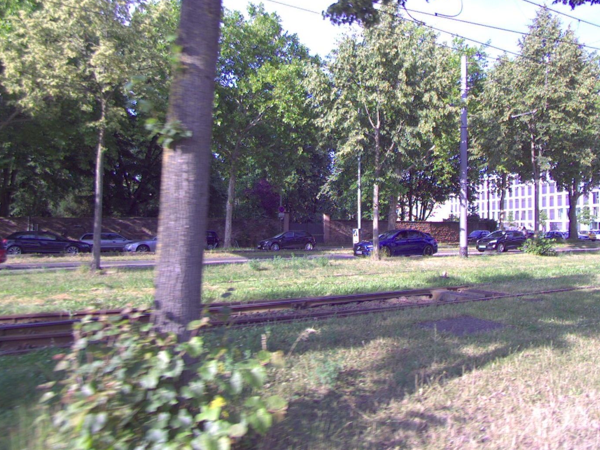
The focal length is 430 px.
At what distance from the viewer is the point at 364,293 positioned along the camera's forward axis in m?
8.76

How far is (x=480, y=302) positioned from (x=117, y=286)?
23.1 ft

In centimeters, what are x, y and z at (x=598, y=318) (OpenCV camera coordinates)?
(451, 135, 631)

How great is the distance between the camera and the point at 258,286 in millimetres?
8447

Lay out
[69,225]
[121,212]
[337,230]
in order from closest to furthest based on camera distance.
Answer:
[69,225] → [121,212] → [337,230]

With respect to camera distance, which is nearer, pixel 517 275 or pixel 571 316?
pixel 571 316

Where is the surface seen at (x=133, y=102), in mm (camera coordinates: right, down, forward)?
(-941, -672, 2479)

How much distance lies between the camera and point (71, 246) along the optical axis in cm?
2381

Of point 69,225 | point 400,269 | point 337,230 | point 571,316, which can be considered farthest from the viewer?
point 337,230

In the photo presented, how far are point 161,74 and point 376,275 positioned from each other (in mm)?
8827

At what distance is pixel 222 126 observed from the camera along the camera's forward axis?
25.4 meters

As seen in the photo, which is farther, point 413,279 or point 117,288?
point 413,279

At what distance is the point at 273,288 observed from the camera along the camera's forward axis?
8563 mm

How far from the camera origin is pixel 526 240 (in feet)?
69.8

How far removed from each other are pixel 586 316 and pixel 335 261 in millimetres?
9483

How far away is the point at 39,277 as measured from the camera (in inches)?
426

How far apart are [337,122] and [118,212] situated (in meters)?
26.2

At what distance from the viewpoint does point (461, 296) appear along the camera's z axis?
7930 mm

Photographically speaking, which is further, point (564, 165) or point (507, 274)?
point (564, 165)

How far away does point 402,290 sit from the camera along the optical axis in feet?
30.1

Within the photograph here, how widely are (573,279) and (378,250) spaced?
24.7 ft

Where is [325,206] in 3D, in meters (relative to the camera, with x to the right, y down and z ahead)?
(3.08, -2.13, 51.74)

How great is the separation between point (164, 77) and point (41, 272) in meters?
11.0
